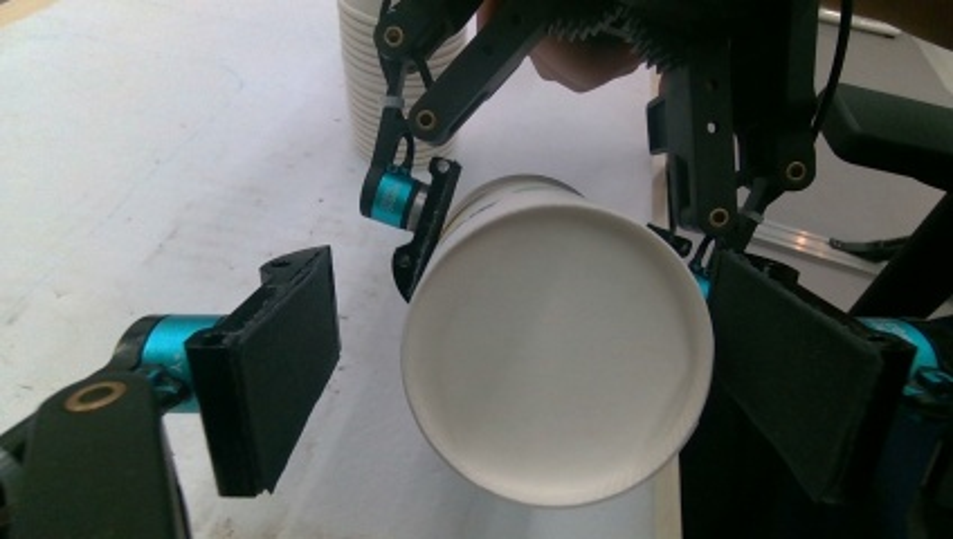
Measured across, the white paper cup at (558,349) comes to 0.05 m.
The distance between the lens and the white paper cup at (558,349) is 0.08 m.
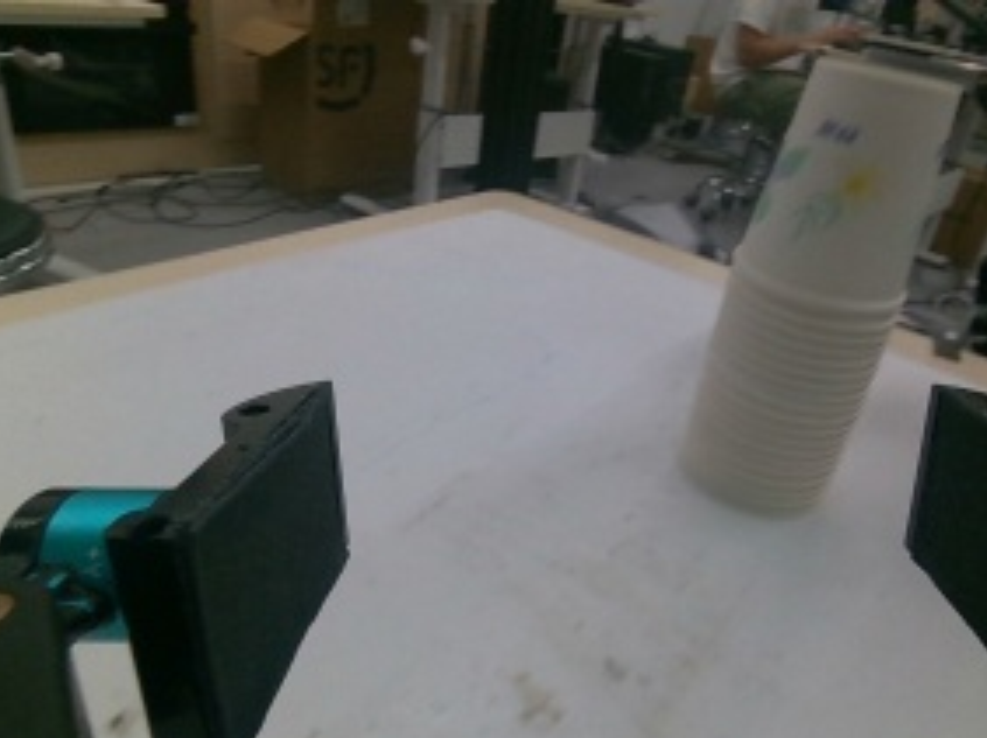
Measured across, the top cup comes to 0.06 m.
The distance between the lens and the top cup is 0.28 m.
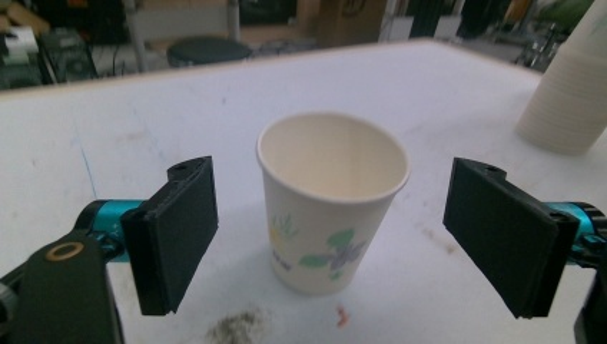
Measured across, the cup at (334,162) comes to 0.06 m.
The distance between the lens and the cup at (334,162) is 0.18 m.
